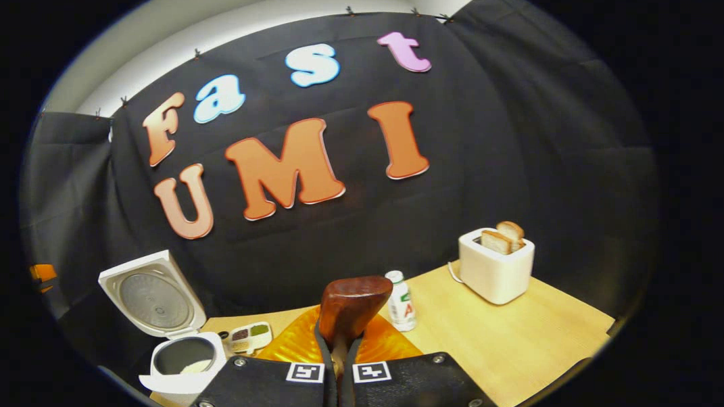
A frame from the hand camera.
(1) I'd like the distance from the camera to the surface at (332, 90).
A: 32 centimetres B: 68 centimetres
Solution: B
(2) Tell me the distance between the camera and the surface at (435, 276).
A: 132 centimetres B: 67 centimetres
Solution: B
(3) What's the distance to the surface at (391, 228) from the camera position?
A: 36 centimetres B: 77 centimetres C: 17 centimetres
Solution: B
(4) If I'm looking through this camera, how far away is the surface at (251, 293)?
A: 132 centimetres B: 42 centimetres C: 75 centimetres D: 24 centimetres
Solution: C
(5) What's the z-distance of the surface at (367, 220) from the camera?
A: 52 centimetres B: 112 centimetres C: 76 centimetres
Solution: C
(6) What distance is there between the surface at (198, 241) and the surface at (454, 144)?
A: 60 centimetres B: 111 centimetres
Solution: B
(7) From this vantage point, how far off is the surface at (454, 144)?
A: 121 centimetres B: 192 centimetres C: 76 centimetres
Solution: C
